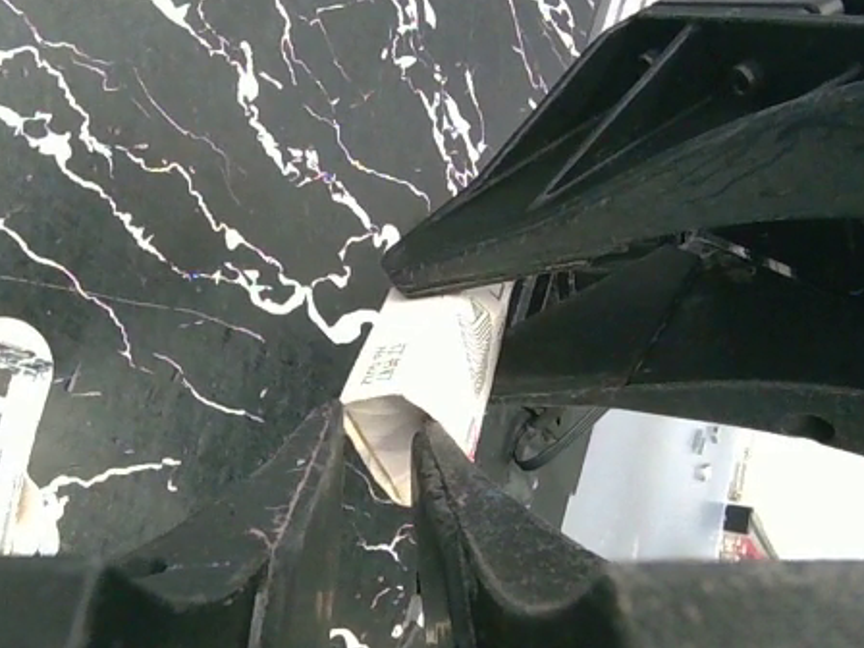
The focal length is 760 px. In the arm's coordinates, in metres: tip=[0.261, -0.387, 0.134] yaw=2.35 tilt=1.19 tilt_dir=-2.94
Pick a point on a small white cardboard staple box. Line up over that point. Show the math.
Small white cardboard staple box: at (425, 365)
Where the gripper would land: (373, 428)
Error right in the image ~ 0.006 m
Error up in the image ~ 0.013 m
Image right, in the arm's axes = (cos(yaw), sin(yaw)) = (cos(2.35), sin(2.35)) = (-0.703, 0.711)
Image up, in the arm's axes = (-sin(yaw), cos(yaw)) = (-0.711, -0.703)
Move = error right * image right + error up * image up = 0.006 * (-0.703, 0.711) + 0.013 * (-0.711, -0.703) = (-0.013, -0.005) m
Goal = tip + move = (0.261, -0.387) + (-0.013, -0.005) = (0.248, -0.392) m
Distance to move = sqrt((-0.013)**2 + (-0.005)**2) = 0.014 m
Lined up before moving (within 0.02 m)? 0.014 < 0.02, so yes
